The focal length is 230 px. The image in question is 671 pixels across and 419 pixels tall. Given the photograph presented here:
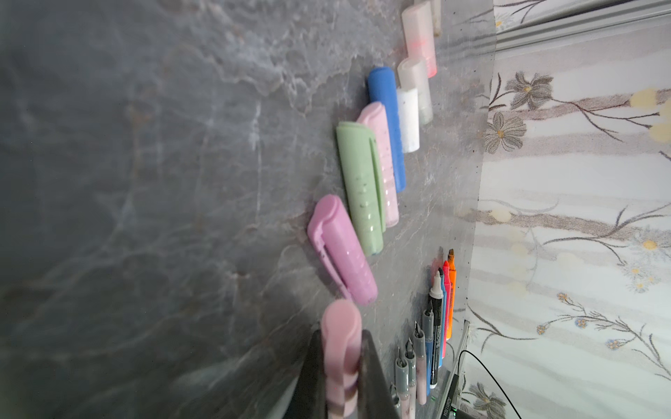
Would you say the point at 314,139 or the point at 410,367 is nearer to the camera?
the point at 314,139

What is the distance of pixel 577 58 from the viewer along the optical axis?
0.528 m

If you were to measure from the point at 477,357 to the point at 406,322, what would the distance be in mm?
697

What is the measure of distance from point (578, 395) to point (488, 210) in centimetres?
47.2

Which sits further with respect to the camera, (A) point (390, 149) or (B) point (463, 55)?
(B) point (463, 55)

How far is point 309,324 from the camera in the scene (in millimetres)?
95

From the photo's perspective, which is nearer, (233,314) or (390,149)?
(233,314)

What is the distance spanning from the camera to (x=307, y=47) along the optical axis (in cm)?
7.8

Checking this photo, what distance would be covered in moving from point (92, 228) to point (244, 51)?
0.162 ft

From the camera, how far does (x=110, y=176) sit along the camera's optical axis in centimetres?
4.3

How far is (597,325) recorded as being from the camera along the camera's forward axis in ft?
1.800

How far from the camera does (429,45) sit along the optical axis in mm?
136

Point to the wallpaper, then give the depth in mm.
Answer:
[581,217], 547 mm

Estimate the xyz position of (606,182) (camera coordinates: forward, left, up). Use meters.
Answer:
(0.518, -0.589, 0.051)

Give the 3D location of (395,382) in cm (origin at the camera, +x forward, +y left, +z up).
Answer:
(19.3, -4.5, -13.5)

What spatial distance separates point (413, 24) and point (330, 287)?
0.454 ft

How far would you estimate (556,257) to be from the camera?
57.9 cm

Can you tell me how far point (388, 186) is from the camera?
0.377 ft
